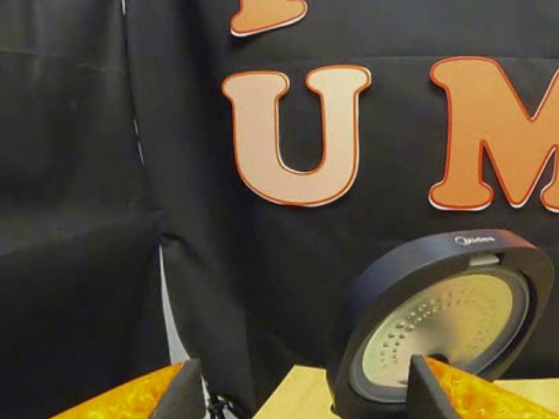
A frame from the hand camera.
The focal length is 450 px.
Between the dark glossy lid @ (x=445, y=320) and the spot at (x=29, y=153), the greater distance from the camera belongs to the spot at (x=29, y=153).
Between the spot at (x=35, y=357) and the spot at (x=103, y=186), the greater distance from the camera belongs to the spot at (x=103, y=186).
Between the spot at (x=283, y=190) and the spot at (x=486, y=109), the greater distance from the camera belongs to the spot at (x=283, y=190).
